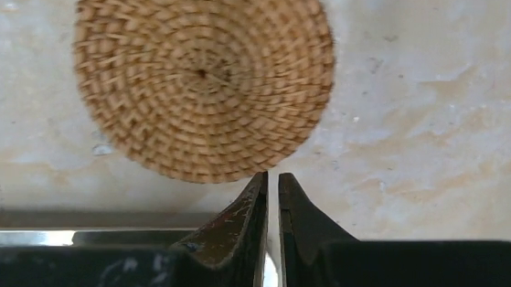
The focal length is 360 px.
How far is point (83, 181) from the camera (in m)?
0.168
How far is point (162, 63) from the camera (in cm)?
14.6
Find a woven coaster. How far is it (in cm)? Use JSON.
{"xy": [204, 47], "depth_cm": 14.5}
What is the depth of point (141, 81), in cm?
14.8
